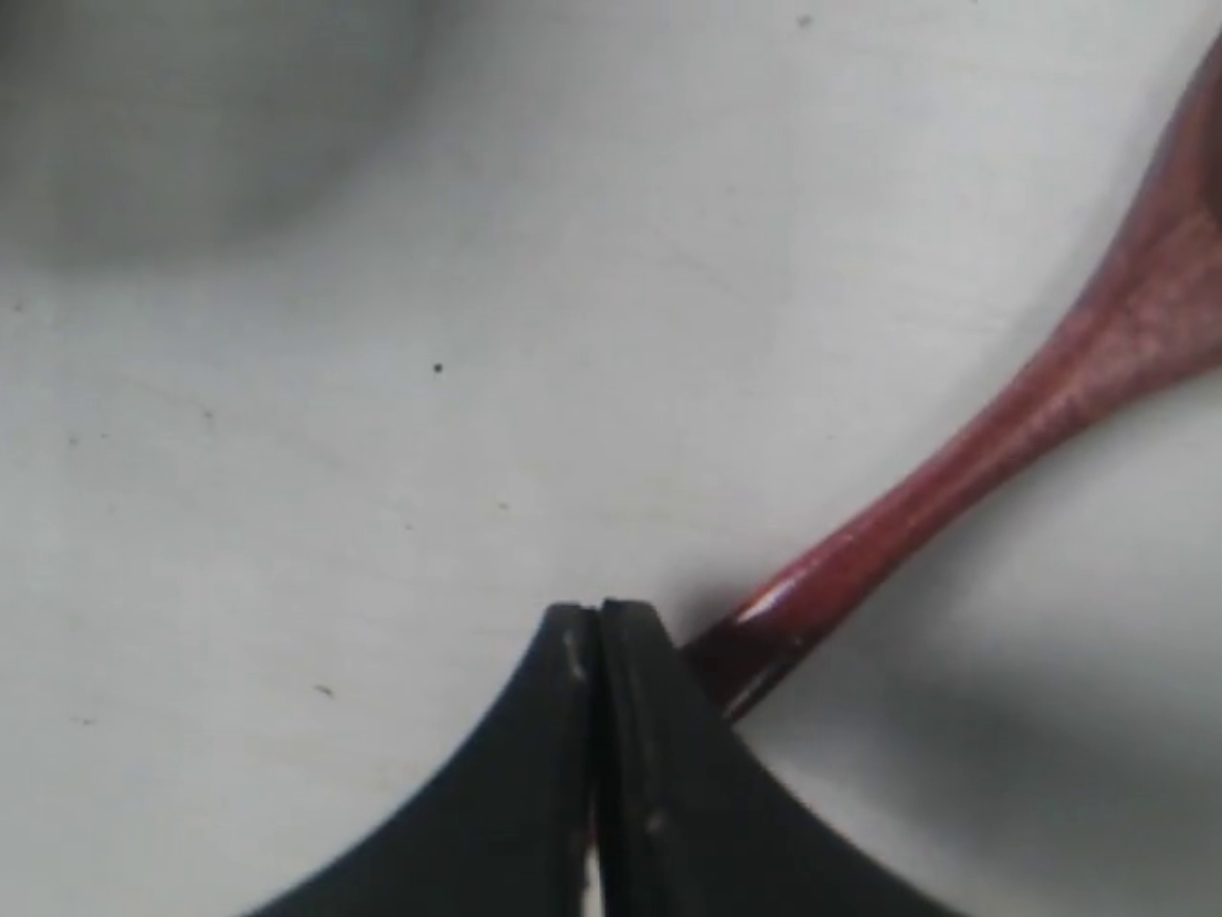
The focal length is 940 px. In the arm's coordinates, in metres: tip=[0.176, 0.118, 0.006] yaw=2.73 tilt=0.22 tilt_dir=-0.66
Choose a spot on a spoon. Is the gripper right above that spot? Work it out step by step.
Spoon: pixel (1142, 329)
Where the gripper would land: (627, 608)
Offset right in the picture ≈ 0.057 m
Offset up in the picture ≈ 0.046 m
Picture right, in the arm's axes = (cos(yaw), sin(yaw)) = (cos(2.73), sin(2.73)) = (-0.916, 0.400)
Picture up, in the arm's axes = (-sin(yaw), cos(yaw)) = (-0.400, -0.916)
Move = offset right × picture right + offset up × picture up = 0.057 × (-0.916, 0.400) + 0.046 × (-0.400, -0.916) = (-0.071, -0.019) m
New position = tip + move = (0.176, 0.118) + (-0.071, -0.019) = (0.105, 0.099) m
Length of the move = √((-0.071)² + (-0.019)²) = 0.073 m
Lined up (within 0.02 m)? 0.073 ≥ 0.02, so no
